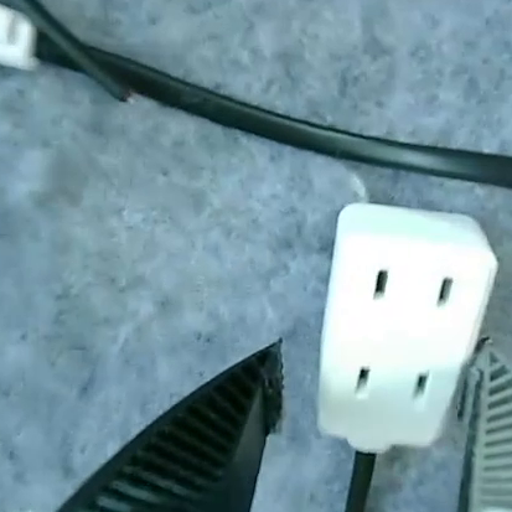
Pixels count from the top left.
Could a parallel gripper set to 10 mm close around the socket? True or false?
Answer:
false
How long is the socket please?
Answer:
Best guess, 53 mm.
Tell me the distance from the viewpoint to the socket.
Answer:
109 mm, roughly.
